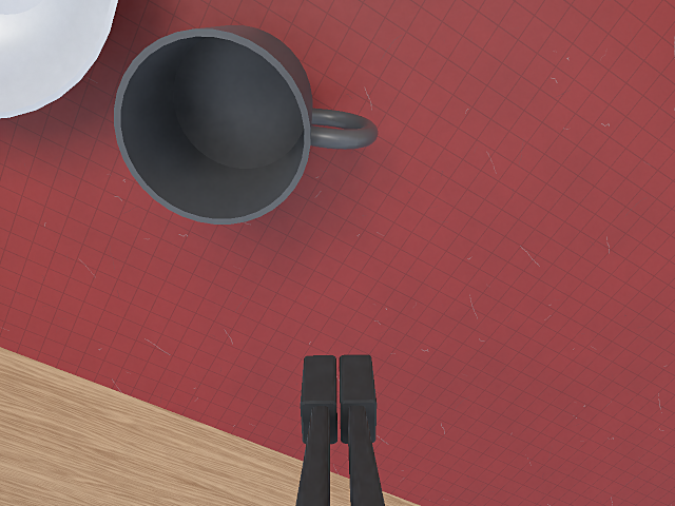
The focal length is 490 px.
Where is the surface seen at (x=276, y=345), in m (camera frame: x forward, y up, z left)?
(0.393, -0.075, 0.049)

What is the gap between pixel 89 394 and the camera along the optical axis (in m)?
1.306

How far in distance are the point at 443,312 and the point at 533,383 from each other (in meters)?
0.113

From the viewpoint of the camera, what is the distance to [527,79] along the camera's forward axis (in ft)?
1.015

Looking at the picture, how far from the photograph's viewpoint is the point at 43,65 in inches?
10.81

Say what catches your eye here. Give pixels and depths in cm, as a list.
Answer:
- mug (224, 122): 31.0 cm

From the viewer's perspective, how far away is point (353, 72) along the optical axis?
30.3 cm

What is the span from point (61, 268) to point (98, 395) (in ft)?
3.659

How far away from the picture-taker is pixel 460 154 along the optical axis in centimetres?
32.9

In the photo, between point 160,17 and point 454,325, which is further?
point 454,325

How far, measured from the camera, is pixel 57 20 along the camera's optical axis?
278 mm

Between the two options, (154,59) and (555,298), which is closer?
(154,59)

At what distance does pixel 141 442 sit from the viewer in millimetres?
1389

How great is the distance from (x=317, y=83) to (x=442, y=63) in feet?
0.258

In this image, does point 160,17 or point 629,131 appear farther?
point 629,131

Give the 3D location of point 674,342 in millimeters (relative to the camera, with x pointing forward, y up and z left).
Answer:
(406, -74, -281)

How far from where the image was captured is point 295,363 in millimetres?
401

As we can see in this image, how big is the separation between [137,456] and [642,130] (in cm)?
150.2
